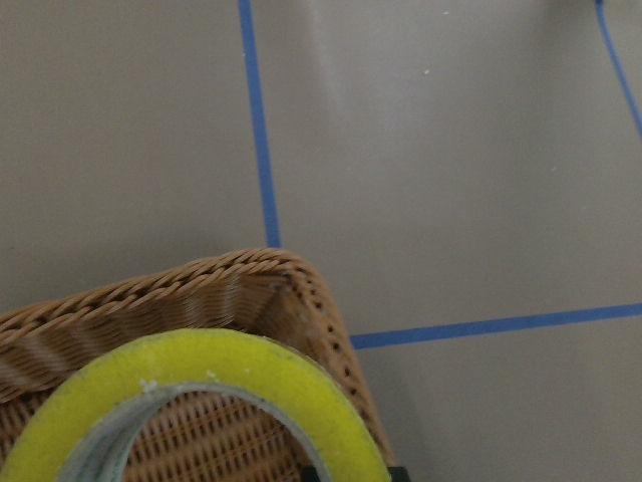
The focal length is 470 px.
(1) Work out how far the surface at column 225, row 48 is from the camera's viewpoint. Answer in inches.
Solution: I'd estimate 15.0 in.
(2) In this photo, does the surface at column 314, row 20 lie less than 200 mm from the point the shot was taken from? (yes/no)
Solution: no
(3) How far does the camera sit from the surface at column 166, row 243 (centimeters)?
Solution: That's 32.3 cm.
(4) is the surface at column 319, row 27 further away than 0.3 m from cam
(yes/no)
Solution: yes
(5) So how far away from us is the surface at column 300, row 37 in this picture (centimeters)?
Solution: Estimated at 40.5 cm.
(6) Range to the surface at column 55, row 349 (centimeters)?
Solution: Estimated at 24.1 cm.
